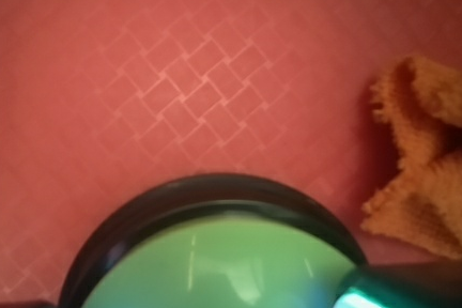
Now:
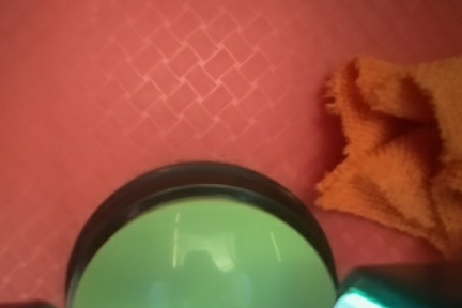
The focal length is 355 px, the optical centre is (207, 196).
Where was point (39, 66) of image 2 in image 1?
[38, 58]
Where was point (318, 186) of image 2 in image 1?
[365, 206]
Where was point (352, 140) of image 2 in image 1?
[407, 152]
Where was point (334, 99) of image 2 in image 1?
[381, 106]
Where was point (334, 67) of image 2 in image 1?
[379, 70]
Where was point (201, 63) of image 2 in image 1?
[227, 60]
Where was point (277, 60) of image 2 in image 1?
[313, 60]
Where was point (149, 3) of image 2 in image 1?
out of view
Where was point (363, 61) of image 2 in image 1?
[418, 61]
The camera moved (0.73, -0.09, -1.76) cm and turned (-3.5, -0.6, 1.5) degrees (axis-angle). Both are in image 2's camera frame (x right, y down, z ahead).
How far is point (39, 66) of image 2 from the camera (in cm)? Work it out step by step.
In image 1: (38, 58)
Lens distortion: too large to triangulate
Depth by eye ~ 11.0 cm
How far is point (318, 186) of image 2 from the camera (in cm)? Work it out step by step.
In image 1: (365, 206)
Lens distortion: small
Without the rotation = (365, 206) rotated by (3.5, 0.6, -1.5) degrees = (369, 180)
Parallax in x = 369 - 318 = 51 px
Pixels from centre = 369 - 207 = 162 px
Depth = (focal length * move right - pixels from centre * move ahead) / parallax = (355 * 0.73 - 162 * (-1.76)) / 51 = (259.15 - (-285.12)) / 51 = 544.27 / 51 = 10.7 cm
